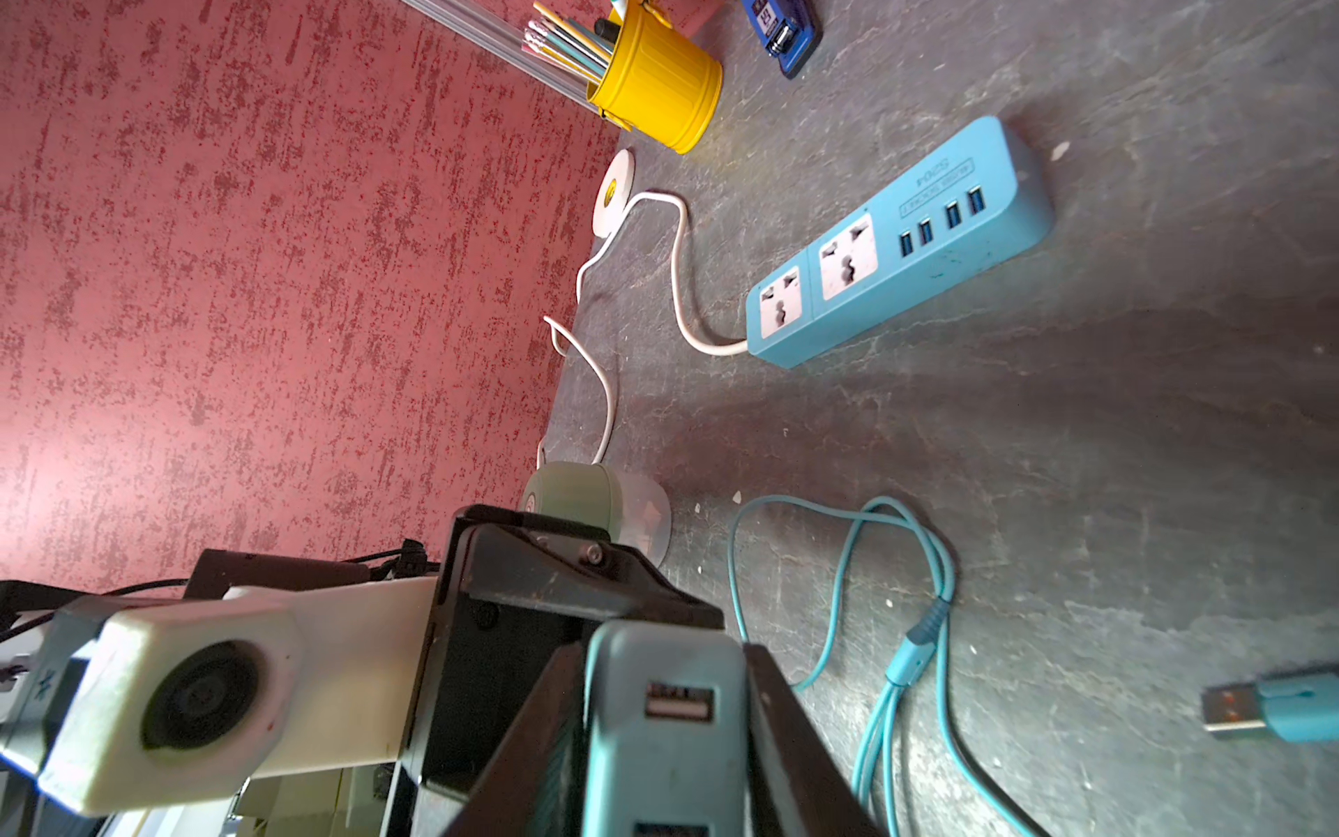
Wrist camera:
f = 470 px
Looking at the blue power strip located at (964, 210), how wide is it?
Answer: 2.3in
